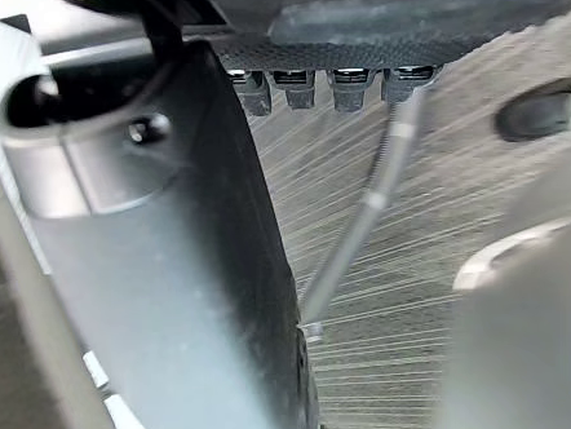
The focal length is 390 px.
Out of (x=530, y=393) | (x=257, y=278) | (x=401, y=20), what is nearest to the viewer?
(x=401, y=20)

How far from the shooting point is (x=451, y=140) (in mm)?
603

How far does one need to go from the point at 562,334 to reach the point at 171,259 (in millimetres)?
129

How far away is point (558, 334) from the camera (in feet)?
0.407

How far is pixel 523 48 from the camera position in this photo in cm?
49.5

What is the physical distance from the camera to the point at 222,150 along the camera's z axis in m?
0.062

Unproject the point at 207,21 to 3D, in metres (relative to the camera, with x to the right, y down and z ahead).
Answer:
(-0.011, -0.028, 0.056)

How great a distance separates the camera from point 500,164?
581mm

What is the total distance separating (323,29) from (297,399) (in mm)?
77

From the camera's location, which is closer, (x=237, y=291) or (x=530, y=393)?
(x=237, y=291)

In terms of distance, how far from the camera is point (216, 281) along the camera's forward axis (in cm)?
6.4

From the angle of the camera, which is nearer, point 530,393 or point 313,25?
point 313,25

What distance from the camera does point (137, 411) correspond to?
3.01 inches

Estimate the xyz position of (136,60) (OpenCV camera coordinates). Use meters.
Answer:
(-0.020, -0.021, 0.054)

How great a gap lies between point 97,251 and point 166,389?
0.032 meters

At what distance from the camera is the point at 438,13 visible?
0.159 ft

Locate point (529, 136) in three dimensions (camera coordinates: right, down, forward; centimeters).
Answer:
(35.6, -11.4, 54.0)

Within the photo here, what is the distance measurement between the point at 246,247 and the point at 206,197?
13 mm

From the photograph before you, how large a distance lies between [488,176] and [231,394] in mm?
627

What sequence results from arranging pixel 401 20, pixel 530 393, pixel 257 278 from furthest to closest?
pixel 530 393, pixel 257 278, pixel 401 20

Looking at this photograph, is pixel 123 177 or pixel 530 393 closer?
pixel 123 177

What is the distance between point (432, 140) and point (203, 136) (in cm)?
62.4

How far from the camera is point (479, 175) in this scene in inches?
23.81
